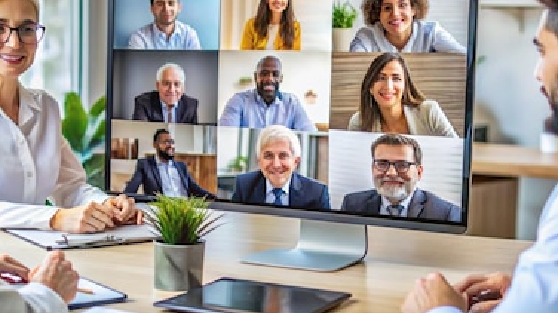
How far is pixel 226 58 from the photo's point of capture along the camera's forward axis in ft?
6.33

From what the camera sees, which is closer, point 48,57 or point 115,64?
point 115,64

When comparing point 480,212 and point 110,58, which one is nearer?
point 110,58

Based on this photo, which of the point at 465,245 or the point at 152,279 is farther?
the point at 465,245

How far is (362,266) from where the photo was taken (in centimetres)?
191

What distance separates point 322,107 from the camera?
6.06 ft

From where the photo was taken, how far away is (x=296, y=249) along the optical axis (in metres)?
2.01

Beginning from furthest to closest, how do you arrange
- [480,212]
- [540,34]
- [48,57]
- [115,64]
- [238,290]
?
[480,212] → [48,57] → [115,64] → [238,290] → [540,34]

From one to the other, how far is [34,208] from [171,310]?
682mm

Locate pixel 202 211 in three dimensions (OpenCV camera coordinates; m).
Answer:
(-0.13, 0.09, 1.76)

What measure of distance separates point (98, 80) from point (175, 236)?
7.05 feet

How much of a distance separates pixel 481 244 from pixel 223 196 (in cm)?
57

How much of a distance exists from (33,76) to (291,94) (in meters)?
1.84

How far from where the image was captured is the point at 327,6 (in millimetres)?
1836

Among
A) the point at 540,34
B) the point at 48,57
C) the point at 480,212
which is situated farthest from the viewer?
the point at 480,212

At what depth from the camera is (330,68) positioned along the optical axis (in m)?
1.84

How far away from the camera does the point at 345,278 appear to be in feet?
5.96

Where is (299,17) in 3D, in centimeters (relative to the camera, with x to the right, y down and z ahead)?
(4, -25, 186)

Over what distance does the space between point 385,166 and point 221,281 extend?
1.15 feet

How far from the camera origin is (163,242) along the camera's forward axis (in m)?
1.72

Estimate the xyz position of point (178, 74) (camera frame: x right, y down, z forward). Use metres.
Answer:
(-0.19, -0.16, 2.00)

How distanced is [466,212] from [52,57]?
2.17m

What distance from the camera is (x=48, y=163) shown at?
238 cm
